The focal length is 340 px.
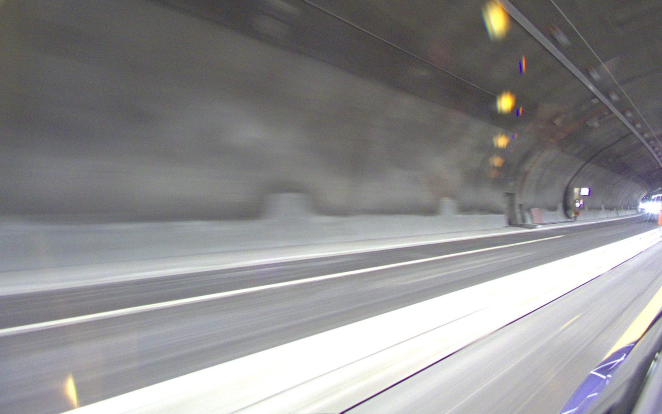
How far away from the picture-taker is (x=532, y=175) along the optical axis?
24.4m

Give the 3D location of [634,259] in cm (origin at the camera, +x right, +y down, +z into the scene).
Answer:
(855, 152, 951)

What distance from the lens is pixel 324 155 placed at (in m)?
11.9

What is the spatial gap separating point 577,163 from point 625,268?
84.4 feet

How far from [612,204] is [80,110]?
195 ft

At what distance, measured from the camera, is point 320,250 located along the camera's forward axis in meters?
10.2

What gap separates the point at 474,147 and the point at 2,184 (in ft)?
59.2

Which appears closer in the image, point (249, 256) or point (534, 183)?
point (249, 256)

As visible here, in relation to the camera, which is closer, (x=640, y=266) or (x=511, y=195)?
(x=640, y=266)

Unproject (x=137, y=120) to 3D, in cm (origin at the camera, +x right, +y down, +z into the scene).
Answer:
(-446, -187, 807)

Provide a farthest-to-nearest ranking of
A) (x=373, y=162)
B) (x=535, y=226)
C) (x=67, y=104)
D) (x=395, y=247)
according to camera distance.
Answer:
(x=535, y=226), (x=373, y=162), (x=395, y=247), (x=67, y=104)

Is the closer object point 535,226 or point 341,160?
point 341,160

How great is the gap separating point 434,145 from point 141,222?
1226cm

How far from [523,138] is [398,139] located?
10526mm

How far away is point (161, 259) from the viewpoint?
8046 mm

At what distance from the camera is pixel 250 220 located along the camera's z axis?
33.4ft

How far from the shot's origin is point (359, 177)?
13239 millimetres

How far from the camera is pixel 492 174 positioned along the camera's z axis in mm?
20357

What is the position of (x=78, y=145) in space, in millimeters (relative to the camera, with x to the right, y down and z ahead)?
(-5432, -1221, 7493)

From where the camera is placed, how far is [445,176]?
1721cm

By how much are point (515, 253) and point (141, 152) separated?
10.9 meters

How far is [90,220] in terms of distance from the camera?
7.64 meters

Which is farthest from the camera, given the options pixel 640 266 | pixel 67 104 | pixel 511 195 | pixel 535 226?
pixel 511 195
